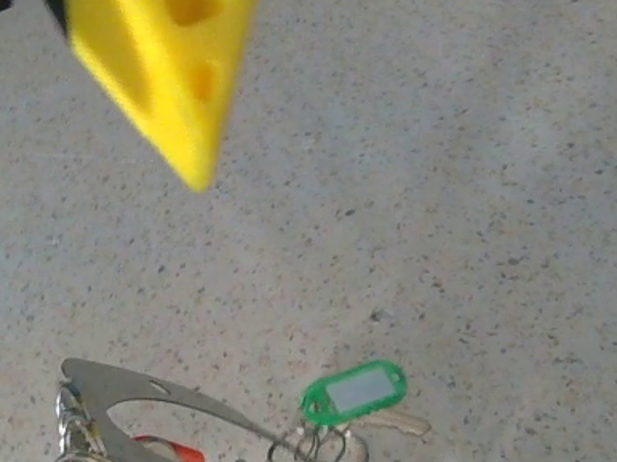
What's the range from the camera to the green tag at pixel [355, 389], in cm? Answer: 28.2 cm
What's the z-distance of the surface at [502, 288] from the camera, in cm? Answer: 30.8 cm
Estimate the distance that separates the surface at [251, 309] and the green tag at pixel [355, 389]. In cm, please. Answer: 6.6 cm
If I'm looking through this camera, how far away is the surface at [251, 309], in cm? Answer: 31.1 cm
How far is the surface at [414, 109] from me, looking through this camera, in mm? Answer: 383 mm
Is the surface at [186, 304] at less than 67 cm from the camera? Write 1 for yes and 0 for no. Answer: 1
